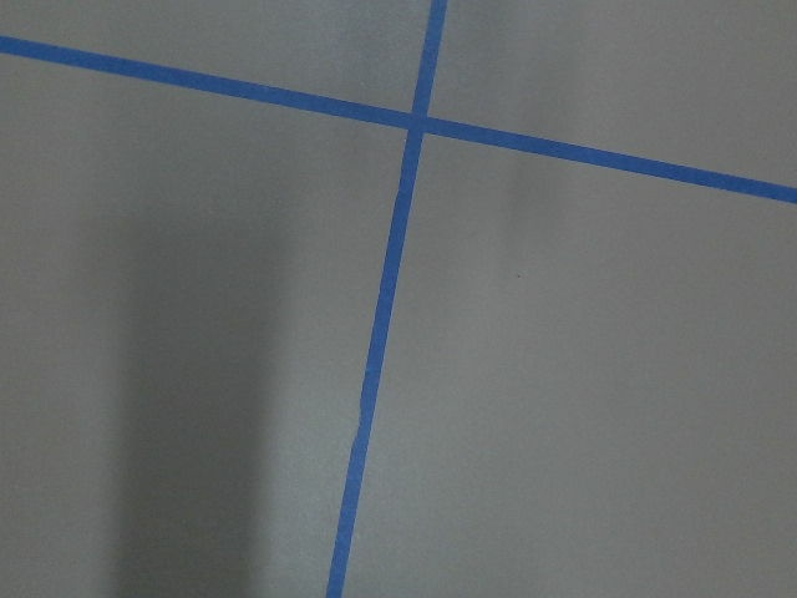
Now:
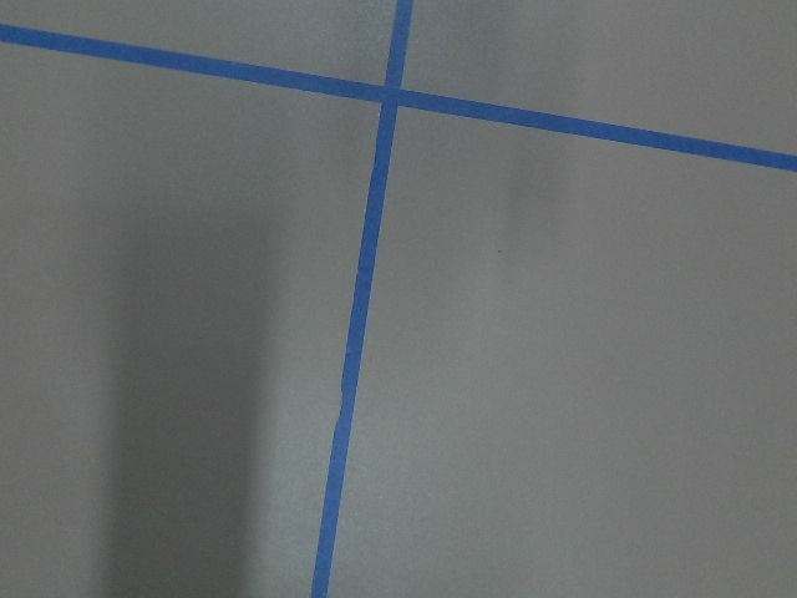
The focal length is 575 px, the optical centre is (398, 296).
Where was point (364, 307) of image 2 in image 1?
[384, 326]
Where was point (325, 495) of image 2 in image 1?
[341, 509]
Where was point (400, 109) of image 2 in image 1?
[426, 135]
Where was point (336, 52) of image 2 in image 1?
[365, 79]
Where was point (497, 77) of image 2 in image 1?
[520, 108]
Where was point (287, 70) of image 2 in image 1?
[316, 95]
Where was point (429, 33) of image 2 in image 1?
[455, 62]
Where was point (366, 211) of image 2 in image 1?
[389, 233]
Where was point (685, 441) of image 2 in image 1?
[691, 464]
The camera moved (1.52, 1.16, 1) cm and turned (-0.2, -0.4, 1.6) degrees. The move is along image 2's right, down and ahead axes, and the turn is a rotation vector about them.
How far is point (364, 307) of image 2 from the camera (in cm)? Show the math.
Same point in image 1: (384, 326)
Lens distortion: small
Corrected for the turn = (384, 326) rotated by (0.2, 0.4, -1.6) degrees = (389, 324)
Shift in x = 389 - 364 = 25 px
Pixels from centre = 389 - 398 = -9 px
Depth = (focal length * move right - pixels from centre * move ahead) / shift = (575 * 1.52 - (-9) * 1) / 25 = (874 - (-9)) / 25 = 883 / 25 = 35.3 cm
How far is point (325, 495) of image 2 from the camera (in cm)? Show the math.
Same point in image 1: (341, 509)
Lens distortion: small
Corrected for the turn = (341, 509) rotated by (0.2, 0.4, -1.6) degrees = (351, 508)
Shift in x = 351 - 325 = 26 px
Pixels from centre = 351 - 398 = -47 px
Depth = (focal length * move right - pixels from centre * move ahead) / shift = (575 * 1.52 - (-47) * 1) / 26 = (874 - (-47)) / 26 = 921 / 26 = 35.4 cm
